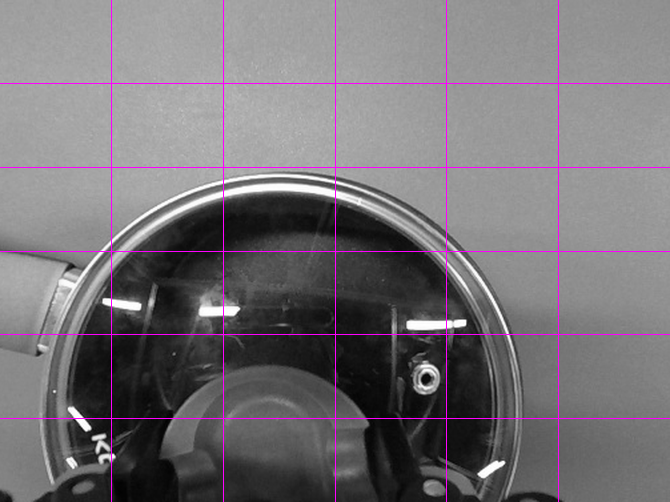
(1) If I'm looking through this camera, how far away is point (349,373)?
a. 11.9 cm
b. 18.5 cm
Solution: b
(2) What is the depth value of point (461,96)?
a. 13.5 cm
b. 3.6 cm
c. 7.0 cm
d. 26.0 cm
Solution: d
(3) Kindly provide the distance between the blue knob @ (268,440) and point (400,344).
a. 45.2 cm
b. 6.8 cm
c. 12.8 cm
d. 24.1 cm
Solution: b
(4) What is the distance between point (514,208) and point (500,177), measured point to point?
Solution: 1.7 cm
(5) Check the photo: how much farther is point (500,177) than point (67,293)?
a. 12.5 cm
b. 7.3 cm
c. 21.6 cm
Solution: b
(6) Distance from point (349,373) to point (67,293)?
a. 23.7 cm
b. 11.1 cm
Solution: b
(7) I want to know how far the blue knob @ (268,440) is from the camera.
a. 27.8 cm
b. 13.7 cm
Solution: b
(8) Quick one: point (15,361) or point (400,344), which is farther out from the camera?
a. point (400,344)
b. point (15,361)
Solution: b
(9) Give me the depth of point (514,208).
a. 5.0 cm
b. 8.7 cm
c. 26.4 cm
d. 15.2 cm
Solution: c
